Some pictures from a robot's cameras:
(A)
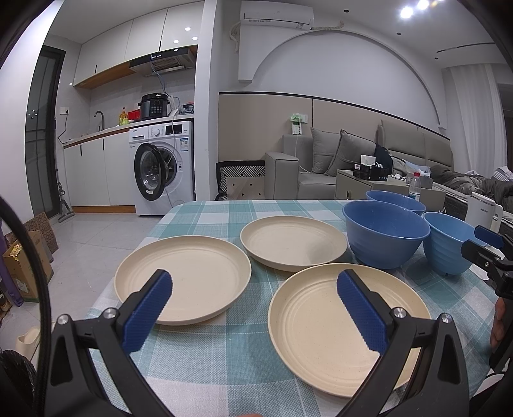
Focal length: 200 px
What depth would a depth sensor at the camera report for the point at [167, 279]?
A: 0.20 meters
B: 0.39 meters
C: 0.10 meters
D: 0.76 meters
C
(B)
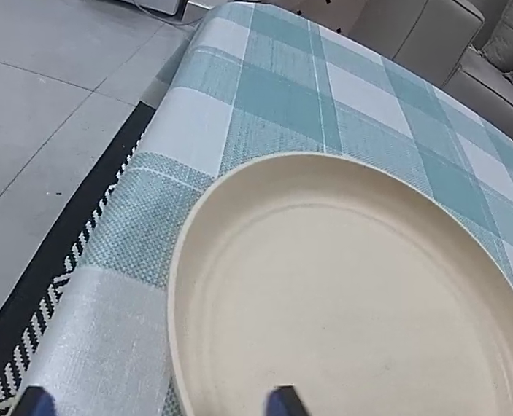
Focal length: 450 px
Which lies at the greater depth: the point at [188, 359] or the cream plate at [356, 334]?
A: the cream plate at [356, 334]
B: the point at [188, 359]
A
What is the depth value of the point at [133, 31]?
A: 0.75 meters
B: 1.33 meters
B
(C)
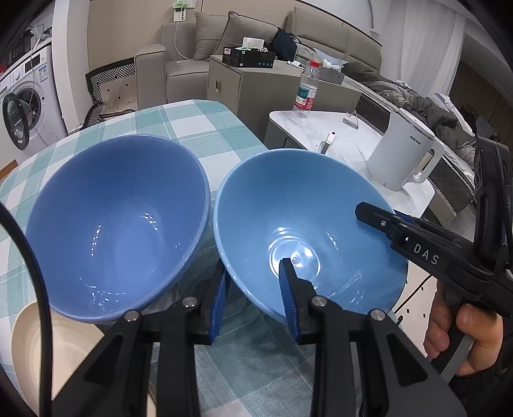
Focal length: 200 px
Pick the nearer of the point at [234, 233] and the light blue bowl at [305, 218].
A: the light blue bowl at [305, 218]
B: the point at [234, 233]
B
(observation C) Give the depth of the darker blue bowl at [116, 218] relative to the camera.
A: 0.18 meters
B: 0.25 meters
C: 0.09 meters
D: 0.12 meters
A
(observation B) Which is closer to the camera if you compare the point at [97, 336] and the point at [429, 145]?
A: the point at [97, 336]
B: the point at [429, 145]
A
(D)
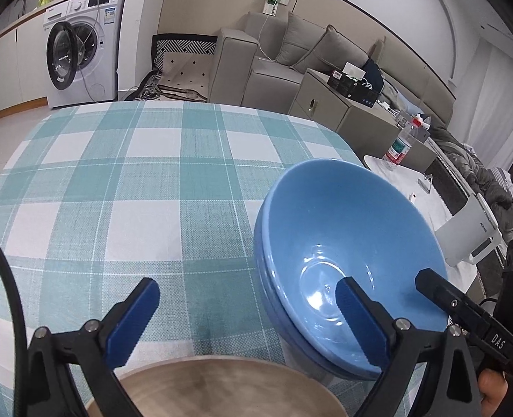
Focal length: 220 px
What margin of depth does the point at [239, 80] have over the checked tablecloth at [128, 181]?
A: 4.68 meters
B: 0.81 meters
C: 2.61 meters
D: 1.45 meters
B
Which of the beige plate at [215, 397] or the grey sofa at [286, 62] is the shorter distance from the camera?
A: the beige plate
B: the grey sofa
A
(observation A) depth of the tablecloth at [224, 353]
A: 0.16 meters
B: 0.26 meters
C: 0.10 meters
A
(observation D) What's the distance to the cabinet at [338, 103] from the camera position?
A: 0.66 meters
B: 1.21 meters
A
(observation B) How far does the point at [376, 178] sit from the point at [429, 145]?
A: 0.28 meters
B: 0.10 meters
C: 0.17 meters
C
